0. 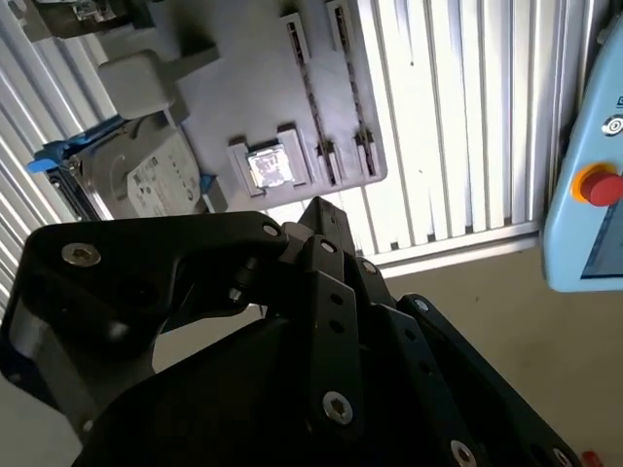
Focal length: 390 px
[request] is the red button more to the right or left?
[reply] right
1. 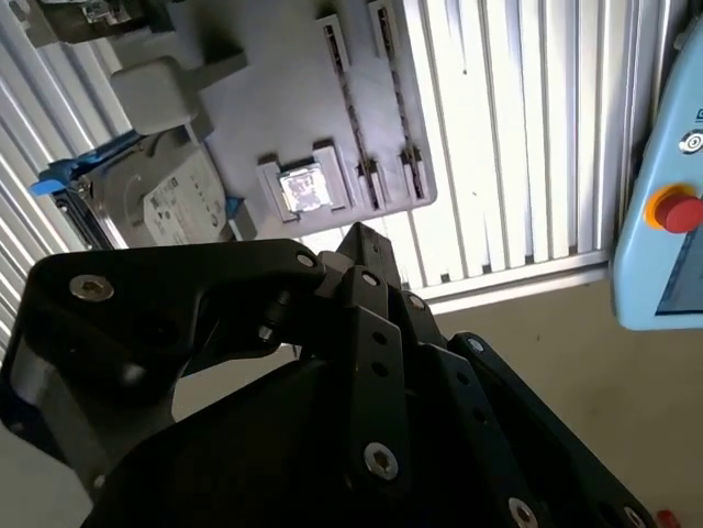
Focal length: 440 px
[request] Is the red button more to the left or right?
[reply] right
